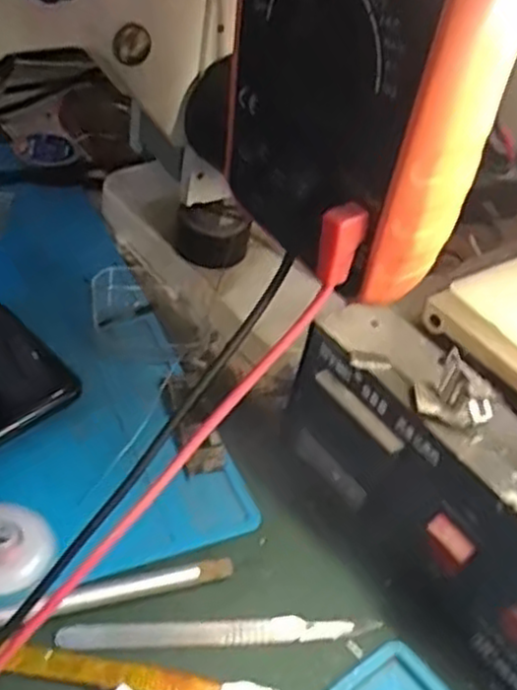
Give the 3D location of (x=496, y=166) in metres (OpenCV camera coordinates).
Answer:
(0.150, -0.113, 0.494)

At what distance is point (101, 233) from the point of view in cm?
47.3

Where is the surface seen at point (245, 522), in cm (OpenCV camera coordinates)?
(-0.6, 8.1, 33.8)

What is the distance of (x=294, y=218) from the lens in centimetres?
24.1

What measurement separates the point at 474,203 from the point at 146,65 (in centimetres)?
25.9

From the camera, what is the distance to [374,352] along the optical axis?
12.00 inches

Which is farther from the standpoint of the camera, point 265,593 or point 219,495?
point 219,495

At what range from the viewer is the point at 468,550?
28.0 centimetres

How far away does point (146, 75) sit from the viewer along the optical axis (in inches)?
12.57

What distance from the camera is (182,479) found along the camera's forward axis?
348 mm

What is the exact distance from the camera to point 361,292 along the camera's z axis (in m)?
0.24

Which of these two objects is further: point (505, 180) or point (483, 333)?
point (505, 180)

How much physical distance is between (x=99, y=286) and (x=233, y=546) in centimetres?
17.1

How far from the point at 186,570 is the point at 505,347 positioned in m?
0.16

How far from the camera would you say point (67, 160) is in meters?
0.52

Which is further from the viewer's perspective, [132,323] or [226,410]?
[132,323]

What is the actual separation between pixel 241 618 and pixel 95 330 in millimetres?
176

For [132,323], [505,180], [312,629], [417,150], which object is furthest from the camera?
[505,180]

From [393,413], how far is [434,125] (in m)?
0.13

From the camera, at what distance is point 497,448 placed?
11.00 inches

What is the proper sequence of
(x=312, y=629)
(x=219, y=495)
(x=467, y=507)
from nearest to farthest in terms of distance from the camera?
(x=467, y=507) → (x=312, y=629) → (x=219, y=495)

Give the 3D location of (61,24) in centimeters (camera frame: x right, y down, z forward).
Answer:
(-7.6, -12.2, 29.2)

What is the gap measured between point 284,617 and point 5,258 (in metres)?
0.26
